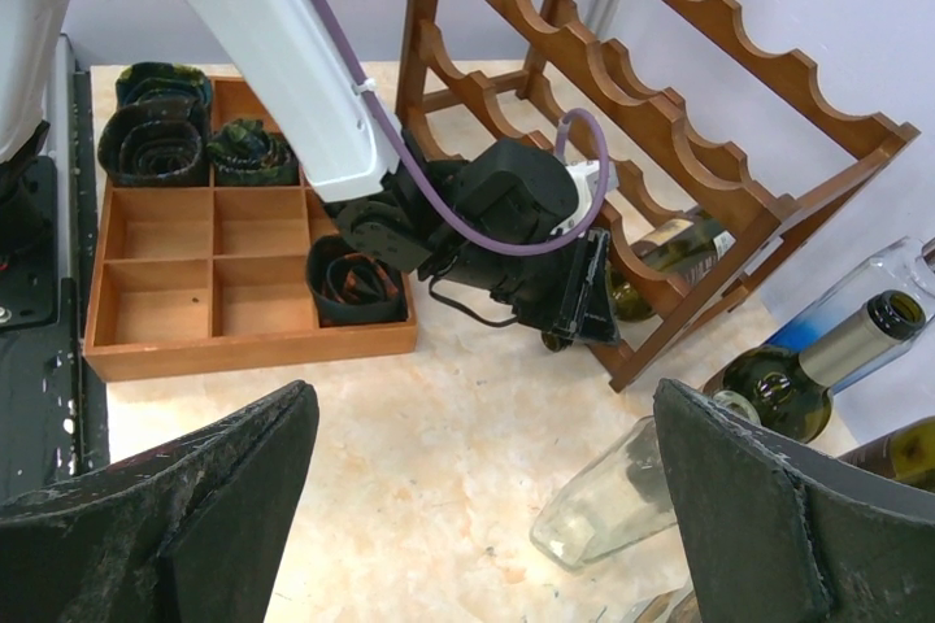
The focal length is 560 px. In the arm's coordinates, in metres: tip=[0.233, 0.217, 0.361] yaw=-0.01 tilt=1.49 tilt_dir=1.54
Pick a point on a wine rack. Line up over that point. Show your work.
Wine rack: at (770, 221)
Where the gripper would land: (371, 598)
Offset right in the image ~ 0.218 m
Offset up in the image ~ 0.202 m
Image right, in the arm's axes = (cos(yaw), sin(yaw)) = (cos(-0.01), sin(-0.01)) = (1.000, -0.010)
Image up, in the arm's axes = (-sin(yaw), cos(yaw)) = (0.010, 1.000)
Move = offset right * image right + offset up * image up = 0.218 * (1.000, -0.010) + 0.202 * (0.010, 1.000) = (0.220, 0.200) m
New position = tip + move = (0.233, 0.217) + (0.220, 0.200) = (0.453, 0.417) m
Distance to move = sqrt(0.220**2 + 0.200**2) = 0.297 m
Lined up already (within 0.02 m)? 0.297 >= 0.02, so no
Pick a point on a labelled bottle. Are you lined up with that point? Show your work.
Labelled bottle: at (931, 269)
Where the gripper would land: (371, 598)
Offset right in the image ~ 0.291 m
Offset up in the image ~ 0.148 m
Image right, in the arm's axes = (cos(yaw), sin(yaw)) = (cos(-0.01), sin(-0.01)) = (1.000, -0.010)
Image up, in the arm's axes = (-sin(yaw), cos(yaw)) = (0.010, 1.000)
Move = offset right * image right + offset up * image up = 0.291 * (1.000, -0.010) + 0.148 * (0.010, 1.000) = (0.292, 0.145) m
New position = tip + move = (0.233, 0.217) + (0.292, 0.145) = (0.525, 0.362) m
Distance to move = sqrt(0.292**2 + 0.145**2) = 0.326 m
Lined up (within 0.02 m)? 0.326 >= 0.02, so no
